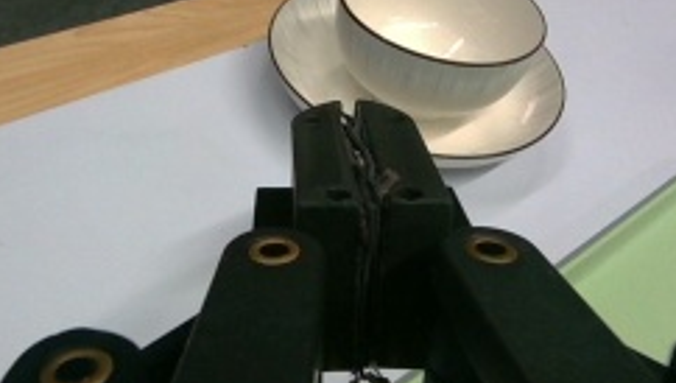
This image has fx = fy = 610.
point (26,34) camera range (meters): 1.355
point (252,107) camera depth (meters): 0.357
point (643,236) ↔ point (26,34) distance (meters): 1.414
point (643,236) distance from lens (meters): 0.337
